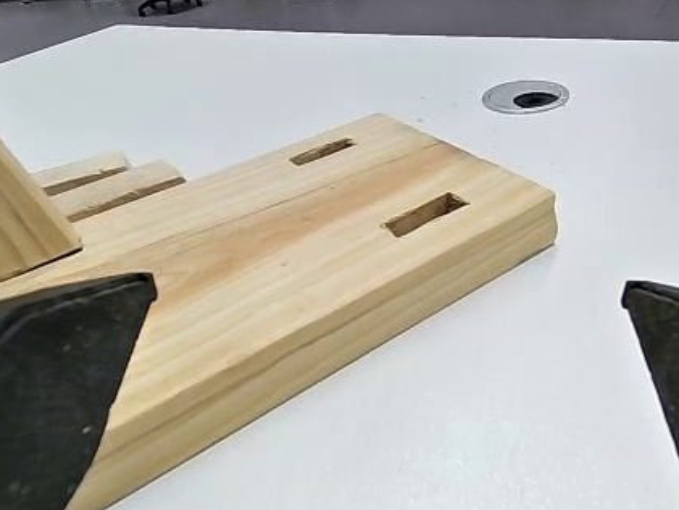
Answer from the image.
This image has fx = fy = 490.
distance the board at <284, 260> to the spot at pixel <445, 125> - 7 in
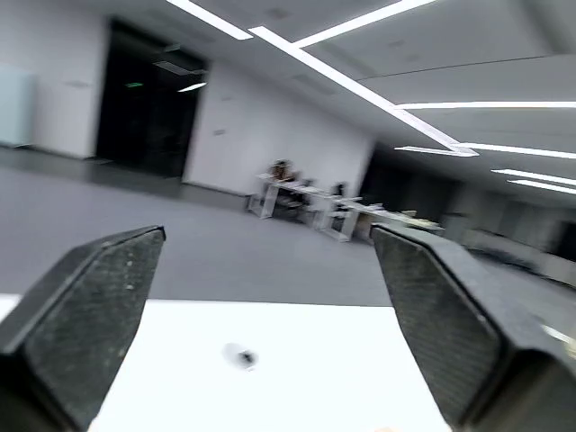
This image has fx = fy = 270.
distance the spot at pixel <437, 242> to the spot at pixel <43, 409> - 4 in
